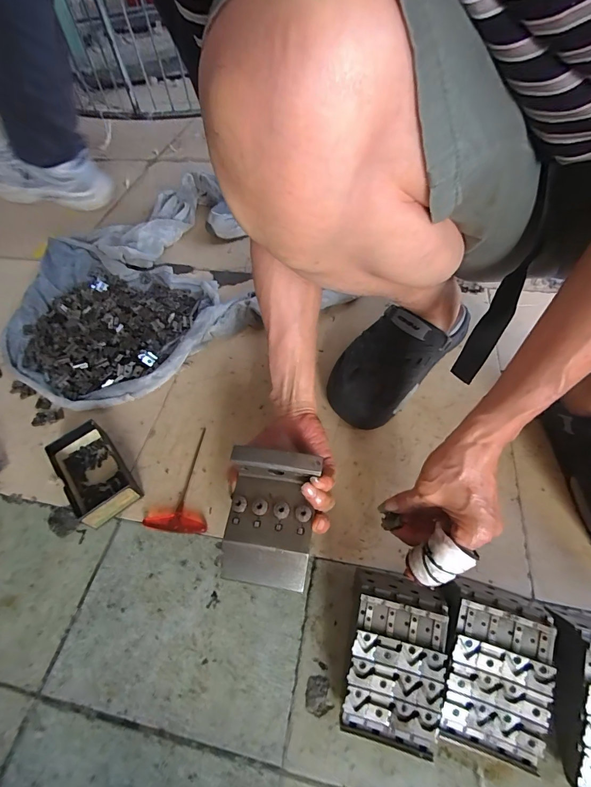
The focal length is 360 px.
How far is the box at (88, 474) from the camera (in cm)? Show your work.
Edges: (65, 434), (115, 517)
True size ≈ 12.9 cm
Size in the image = √((115 − 65)² + (517 − 434)²) = 97 px
Depth = focal length × true size / size in the image = 360 × 12.9 / 97 = 47.9 cm
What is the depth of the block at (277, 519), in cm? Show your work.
Edges: (278, 450), (258, 585)
True size ≈ 13.4 cm
Size in the image = √((278 − 258)² + (585 − 450)²) = 136 px
Depth = focal length × true size / size in the image = 360 × 13.4 / 136 = 35.5 cm
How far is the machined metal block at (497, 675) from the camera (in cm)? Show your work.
Edges: (500, 590), (495, 758)
True size ≈ 15.3 cm
Size in the image = √((500 − 495)² + (758 − 590)²) = 168 px
Depth = focal length × true size / size in the image = 360 × 15.3 / 168 = 32.8 cm
